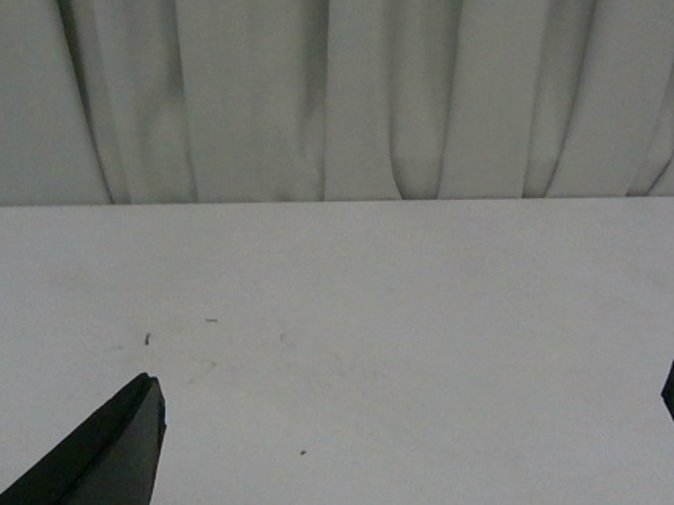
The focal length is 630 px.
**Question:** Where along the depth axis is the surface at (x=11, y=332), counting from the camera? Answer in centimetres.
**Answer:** Estimated at 52.6 centimetres.

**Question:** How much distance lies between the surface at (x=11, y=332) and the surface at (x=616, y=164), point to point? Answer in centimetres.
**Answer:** They're about 59.3 centimetres apart.

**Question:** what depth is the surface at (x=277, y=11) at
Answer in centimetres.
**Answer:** 55.1 centimetres.

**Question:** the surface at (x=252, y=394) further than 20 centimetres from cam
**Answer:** yes

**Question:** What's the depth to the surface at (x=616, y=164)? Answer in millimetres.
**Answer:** About 639 millimetres from the camera.

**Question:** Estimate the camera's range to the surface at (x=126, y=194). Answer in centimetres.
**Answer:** Looks like 66.9 centimetres.

